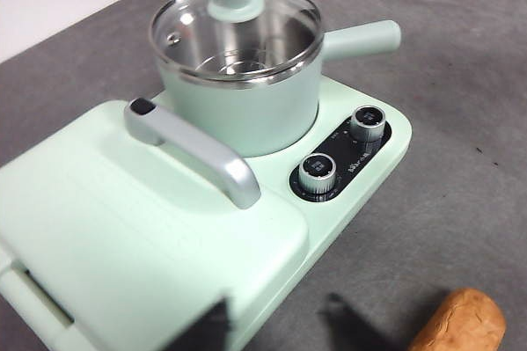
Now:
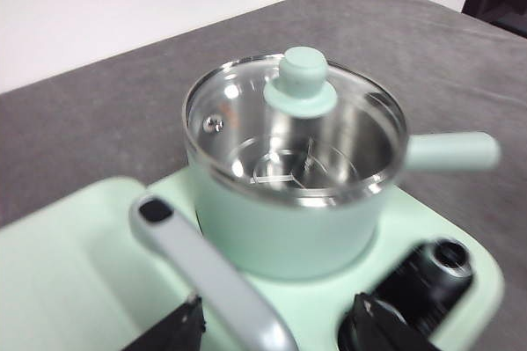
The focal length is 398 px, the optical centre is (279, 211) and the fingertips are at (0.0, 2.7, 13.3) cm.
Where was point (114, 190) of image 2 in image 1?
[110, 107]
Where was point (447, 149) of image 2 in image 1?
[361, 37]
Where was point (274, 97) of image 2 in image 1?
[216, 11]
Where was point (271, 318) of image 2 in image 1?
[233, 155]
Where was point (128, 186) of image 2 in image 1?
[120, 103]
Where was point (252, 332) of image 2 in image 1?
[219, 163]
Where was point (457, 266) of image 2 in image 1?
[376, 123]
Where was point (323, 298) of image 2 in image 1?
[279, 161]
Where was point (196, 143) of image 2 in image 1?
[164, 55]
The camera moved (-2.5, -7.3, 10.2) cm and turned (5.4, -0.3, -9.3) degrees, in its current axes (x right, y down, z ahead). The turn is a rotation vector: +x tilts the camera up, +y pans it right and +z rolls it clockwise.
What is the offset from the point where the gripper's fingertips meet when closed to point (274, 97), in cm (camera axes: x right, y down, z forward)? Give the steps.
Match in image 1: (216, 11)
Lens distortion: small
With the camera's turn undone = (216, 11) rotated by (-5.4, 0.3, 9.3) degrees = (249, 49)
Shift in y = 49 - 97 = -48 px
Pixels from centre = 49 - 211 = -162 px
Depth = (focal length * move down - pixels from centre * move ahead) / shift = (398 * (-7.3) - (-162) * 10.2) / (-48) = (-2905.4 - (-1652.4)) / (-48) = -1253 / (-48) = 26.1 cm
Right of the camera = (x - centre x) * depth / focal length = (274 - 279) * 26.1 / 398 = -0.3 cm
Down from the camera = (y - centre y) * depth / focal length = (97 - 211) * 26.1 / 398 = -7.5 cm
Offset = (right, down, depth) - fingertips = (-0.3, -7.5, 26.1) - (0.0, 2.7, 13.3) = (-0.3, -10.2, 12.8) cm
Is that point where the fingertips would close? no
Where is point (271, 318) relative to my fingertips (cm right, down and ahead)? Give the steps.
Match in image 1: (233, 155)
Lens distortion: small
With the camera's turn undone = (233, 155) rotated by (-5.4, 0.3, 9.3) degrees = (242, 186)
Shift in y = 186 - 318 = -132 px
Pixels from centre = 186 - 211 = -25 px
Depth = (focal length * move down - pixels from centre * move ahead) / shift = (398 * (-7.3) - (-25) * 10.2) / (-132) = (-2905.4 - (-255)) / (-132) = -2650.4 / (-132) = 20.1 cm
Right of the camera = (x - centre x) * depth / focal length = (271 - 279) * 20.1 / 398 = -0.4 cm
Down from the camera = (y - centre y) * depth / focal length = (318 - 211) * 20.1 / 398 = 5.4 cm
Offset = (right, down, depth) - fingertips = (-0.4, 5.4, 20.1) - (0.0, 2.7, 13.3) = (-0.4, 2.7, 6.8) cm
Is that point where the fingertips would close? no
